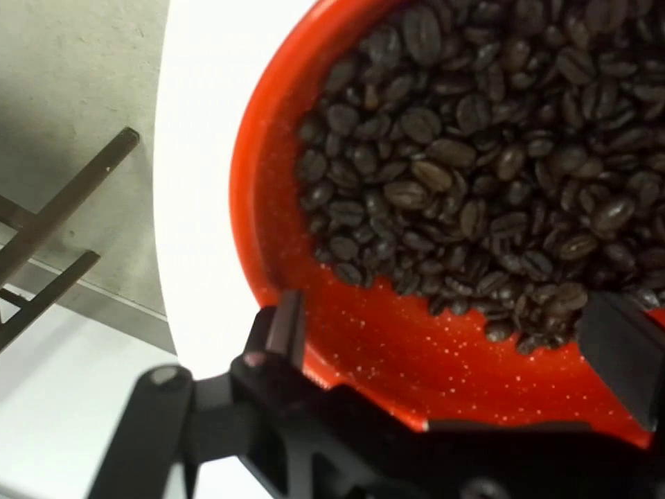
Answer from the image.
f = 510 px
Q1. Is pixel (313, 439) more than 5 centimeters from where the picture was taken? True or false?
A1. true

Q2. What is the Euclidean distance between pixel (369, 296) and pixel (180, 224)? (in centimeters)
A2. Measured in 3D, the distance from pixel (369, 296) to pixel (180, 224) is 9.6 centimeters.

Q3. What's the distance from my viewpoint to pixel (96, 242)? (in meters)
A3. From where the picture was taken, pixel (96, 242) is about 1.416 meters away.

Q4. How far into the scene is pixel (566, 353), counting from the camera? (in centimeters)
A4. The camera sees pixel (566, 353) at a depth of 17.6 centimeters.

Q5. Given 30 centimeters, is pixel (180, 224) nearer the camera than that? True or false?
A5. true

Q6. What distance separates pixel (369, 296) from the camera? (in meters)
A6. Pixel (369, 296) sits 0.184 meters from the camera.

